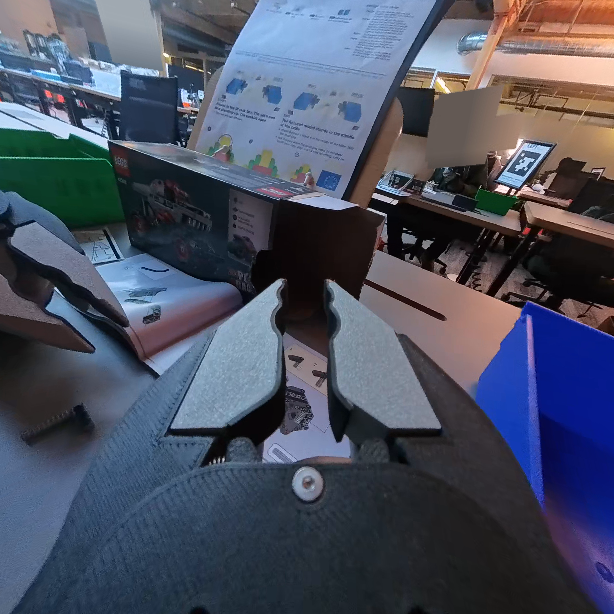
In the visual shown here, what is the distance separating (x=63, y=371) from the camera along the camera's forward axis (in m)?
0.217

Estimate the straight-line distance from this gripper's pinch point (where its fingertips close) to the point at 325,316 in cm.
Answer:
20.0

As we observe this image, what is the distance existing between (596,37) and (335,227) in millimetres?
7198

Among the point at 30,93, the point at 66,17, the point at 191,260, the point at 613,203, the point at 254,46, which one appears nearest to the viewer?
the point at 191,260

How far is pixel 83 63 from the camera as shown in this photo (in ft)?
12.828

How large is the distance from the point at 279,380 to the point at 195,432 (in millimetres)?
25

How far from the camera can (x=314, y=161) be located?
1.236 feet

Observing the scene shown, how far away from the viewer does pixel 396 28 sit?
0.358 metres

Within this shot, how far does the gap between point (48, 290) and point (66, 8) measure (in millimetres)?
7311

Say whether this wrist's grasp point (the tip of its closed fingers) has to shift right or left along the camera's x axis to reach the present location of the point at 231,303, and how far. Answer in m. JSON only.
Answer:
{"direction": "left", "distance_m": 0.091}

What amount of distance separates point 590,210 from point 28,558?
2599mm

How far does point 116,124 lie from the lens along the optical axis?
306.6 centimetres

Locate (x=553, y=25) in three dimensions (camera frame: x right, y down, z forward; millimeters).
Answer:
(4050, -4627, 4228)

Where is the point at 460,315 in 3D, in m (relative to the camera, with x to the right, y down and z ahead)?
(0.249, 0.013, 0.419)

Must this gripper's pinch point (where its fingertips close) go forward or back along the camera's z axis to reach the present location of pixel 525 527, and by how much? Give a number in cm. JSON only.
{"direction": "back", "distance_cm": 10.5}

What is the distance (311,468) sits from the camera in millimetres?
52

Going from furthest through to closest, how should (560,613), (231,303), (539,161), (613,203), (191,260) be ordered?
(539,161)
(613,203)
(191,260)
(231,303)
(560,613)

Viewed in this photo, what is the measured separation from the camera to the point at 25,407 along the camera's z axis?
0.190 metres

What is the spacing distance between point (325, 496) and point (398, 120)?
42.6cm

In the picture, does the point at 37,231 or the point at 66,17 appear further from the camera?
the point at 66,17

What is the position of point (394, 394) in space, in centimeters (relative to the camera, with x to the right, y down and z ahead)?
(2.5, 2.5, 7.2)

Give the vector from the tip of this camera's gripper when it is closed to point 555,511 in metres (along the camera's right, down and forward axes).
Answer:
(0.191, 0.171, 0.045)

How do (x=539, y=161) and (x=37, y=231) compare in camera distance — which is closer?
(x=37, y=231)

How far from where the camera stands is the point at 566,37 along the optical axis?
4199mm

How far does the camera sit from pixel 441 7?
1.153ft

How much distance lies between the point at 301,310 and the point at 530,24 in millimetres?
7340
